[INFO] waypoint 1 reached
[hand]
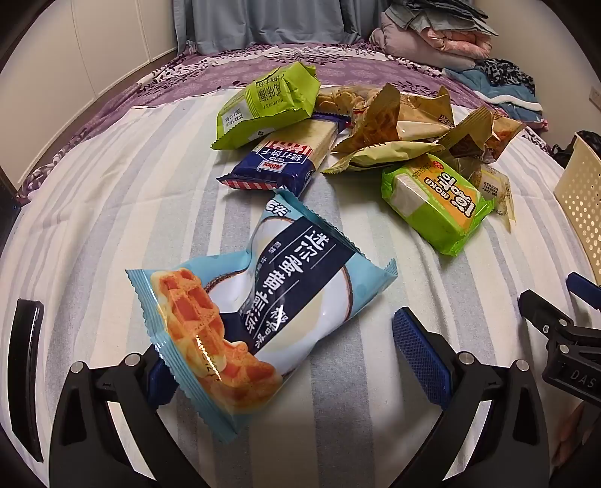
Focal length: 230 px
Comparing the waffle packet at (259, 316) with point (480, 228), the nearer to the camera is the waffle packet at (259, 316).
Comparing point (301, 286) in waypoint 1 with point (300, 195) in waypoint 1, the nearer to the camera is point (301, 286) in waypoint 1.
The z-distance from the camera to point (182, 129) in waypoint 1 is 24.1 cm.
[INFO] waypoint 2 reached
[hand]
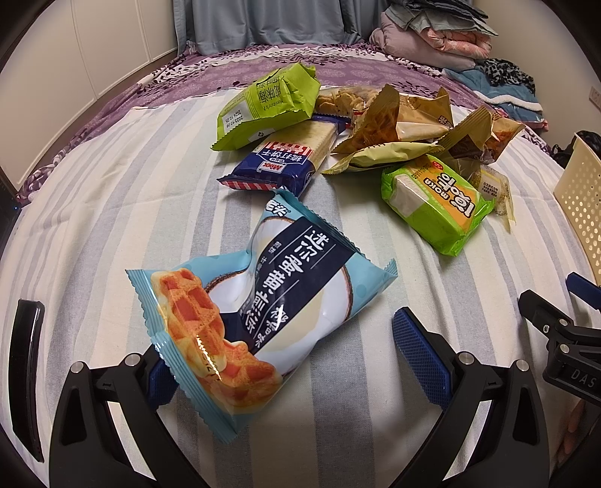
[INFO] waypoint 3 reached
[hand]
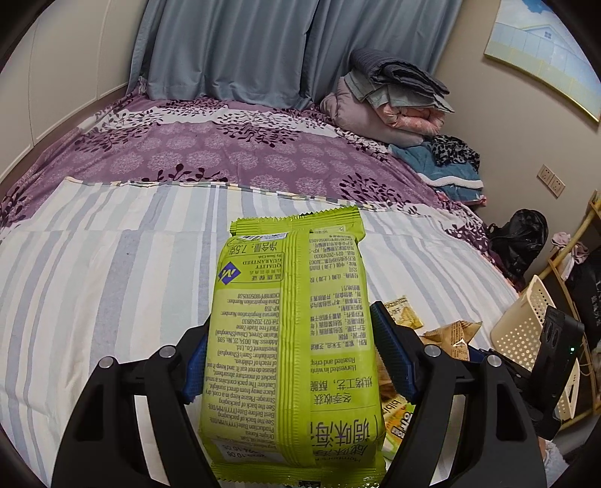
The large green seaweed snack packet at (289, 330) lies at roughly 8.1 cm from the camera.
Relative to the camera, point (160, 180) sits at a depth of 45.8 cm.
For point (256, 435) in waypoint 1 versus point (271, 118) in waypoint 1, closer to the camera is point (256, 435) in waypoint 1.
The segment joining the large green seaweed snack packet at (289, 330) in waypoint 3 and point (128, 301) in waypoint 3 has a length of 21.7 cm.
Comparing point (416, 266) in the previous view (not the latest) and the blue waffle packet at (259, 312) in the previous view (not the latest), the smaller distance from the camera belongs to the blue waffle packet at (259, 312) in the previous view (not the latest).
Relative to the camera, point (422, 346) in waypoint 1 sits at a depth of 7.7 cm.
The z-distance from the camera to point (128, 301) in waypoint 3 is 19.7 cm.
